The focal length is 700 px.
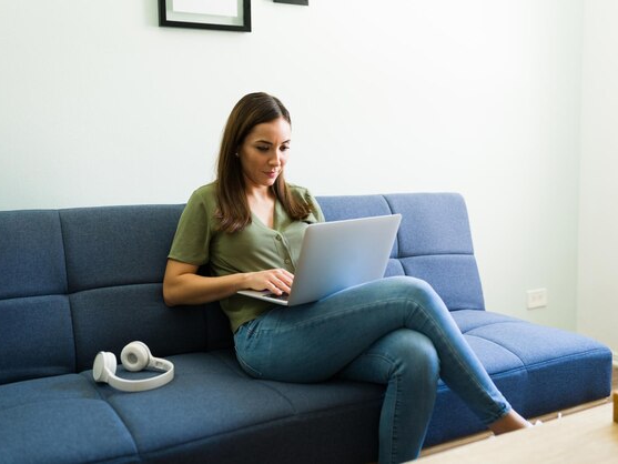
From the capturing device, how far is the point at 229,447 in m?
1.56

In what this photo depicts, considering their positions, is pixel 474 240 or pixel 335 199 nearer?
pixel 335 199

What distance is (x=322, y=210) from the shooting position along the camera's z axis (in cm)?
240

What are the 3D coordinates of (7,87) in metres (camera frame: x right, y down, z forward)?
(-0.93, -0.45, 2.17)

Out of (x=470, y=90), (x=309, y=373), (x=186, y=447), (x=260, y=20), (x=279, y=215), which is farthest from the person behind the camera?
(x=470, y=90)

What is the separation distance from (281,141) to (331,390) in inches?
29.9

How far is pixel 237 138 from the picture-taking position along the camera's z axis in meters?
2.10

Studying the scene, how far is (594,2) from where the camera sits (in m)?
3.33

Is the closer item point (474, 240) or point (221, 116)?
point (221, 116)

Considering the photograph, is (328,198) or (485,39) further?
(485,39)

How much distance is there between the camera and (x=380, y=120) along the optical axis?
2901mm

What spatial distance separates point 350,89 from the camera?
2816mm

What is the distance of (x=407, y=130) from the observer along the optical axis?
298 centimetres

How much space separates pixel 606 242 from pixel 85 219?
8.06ft

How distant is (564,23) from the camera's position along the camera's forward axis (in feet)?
11.0

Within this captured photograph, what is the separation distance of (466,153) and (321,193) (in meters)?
0.80

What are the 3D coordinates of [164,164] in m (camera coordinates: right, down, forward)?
(-0.50, -0.23, 2.44)

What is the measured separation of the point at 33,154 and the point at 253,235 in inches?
30.5

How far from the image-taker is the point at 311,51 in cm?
271

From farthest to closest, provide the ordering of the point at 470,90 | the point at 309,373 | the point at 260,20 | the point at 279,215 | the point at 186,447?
the point at 470,90
the point at 260,20
the point at 279,215
the point at 309,373
the point at 186,447

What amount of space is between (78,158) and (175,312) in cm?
63

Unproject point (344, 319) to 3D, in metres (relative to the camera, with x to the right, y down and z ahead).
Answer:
(0.09, 0.22, 1.80)

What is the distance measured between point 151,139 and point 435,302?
1.17m
